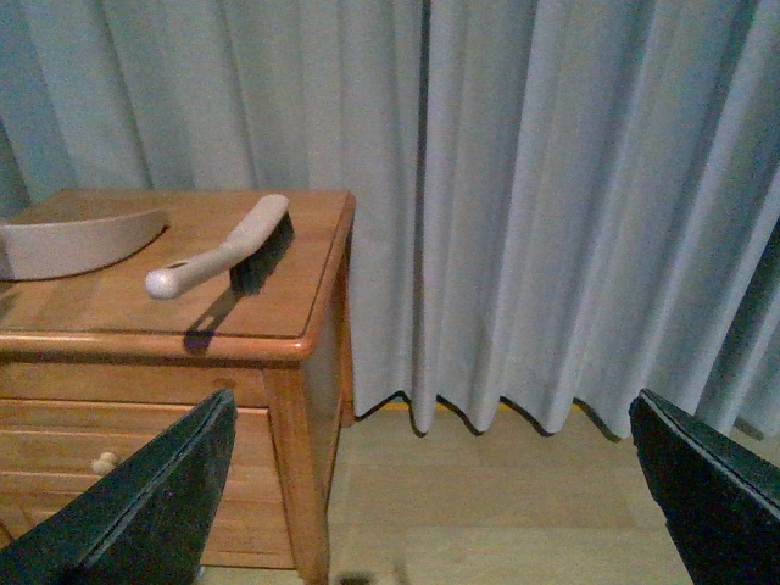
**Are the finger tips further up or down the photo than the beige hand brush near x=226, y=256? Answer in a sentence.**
The finger tips are further down in the photo.

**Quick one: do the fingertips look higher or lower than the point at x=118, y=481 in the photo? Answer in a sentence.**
The fingertips are higher in the photo.

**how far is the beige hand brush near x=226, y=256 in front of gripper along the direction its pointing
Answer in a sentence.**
Projected onto the approach axis, the distance from the fingertips to the beige hand brush near x=226, y=256 comes to 0.333 m.

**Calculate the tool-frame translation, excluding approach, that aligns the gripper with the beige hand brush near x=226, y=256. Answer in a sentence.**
In the gripper's own frame, pointing the fingers straight at the beige hand brush near x=226, y=256 calls for a shift of 0.161 m to the left and 0.122 m down.

